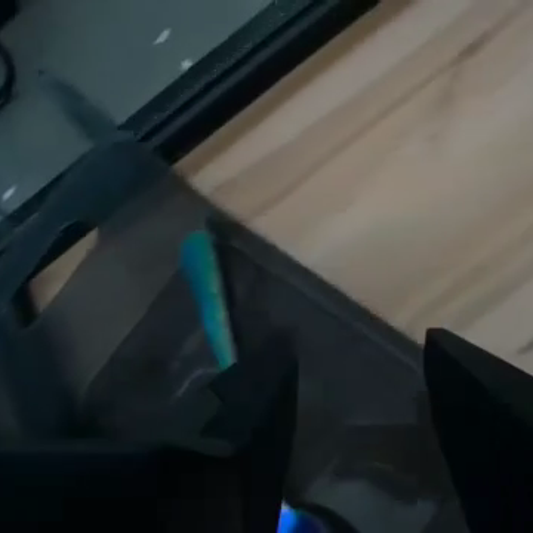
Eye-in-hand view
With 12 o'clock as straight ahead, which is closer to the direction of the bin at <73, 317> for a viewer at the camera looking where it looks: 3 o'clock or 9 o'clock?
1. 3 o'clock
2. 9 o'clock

2

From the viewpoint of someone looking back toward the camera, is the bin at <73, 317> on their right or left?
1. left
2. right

2

